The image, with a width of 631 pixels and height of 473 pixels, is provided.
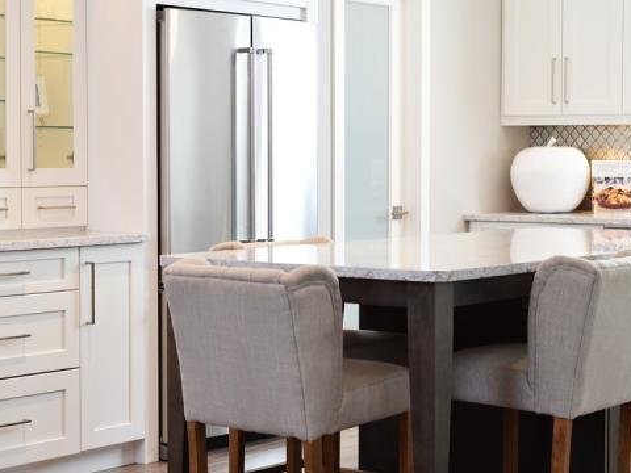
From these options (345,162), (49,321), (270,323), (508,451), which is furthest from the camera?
(345,162)

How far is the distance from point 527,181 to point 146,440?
2661 millimetres

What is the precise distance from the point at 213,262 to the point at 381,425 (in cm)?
103

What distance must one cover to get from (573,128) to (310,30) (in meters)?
2.01

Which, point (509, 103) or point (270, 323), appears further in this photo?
point (509, 103)

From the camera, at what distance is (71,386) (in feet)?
15.3

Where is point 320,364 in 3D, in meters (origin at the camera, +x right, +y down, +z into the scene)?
(0.01, 0.31, 3.07)

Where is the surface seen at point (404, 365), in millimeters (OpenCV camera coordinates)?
(267, 389, 3851)

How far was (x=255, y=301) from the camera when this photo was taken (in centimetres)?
306

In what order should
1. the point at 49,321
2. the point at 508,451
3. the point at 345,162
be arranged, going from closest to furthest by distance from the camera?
the point at 508,451
the point at 49,321
the point at 345,162

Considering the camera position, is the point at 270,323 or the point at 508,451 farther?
the point at 508,451

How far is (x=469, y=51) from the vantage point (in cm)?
666

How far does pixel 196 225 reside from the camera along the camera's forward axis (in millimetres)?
5074

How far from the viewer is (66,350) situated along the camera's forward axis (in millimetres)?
4653

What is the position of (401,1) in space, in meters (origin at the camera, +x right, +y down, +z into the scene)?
(0.43, -1.17, 6.37)

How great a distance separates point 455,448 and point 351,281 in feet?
3.32

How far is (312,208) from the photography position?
18.1ft

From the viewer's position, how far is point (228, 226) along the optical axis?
5168 mm

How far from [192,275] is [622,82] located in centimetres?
374

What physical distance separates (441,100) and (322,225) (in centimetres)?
107

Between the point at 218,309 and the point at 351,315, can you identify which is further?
the point at 351,315

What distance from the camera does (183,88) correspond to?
5.02 meters

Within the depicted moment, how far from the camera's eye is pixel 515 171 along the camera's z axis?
6.72 m
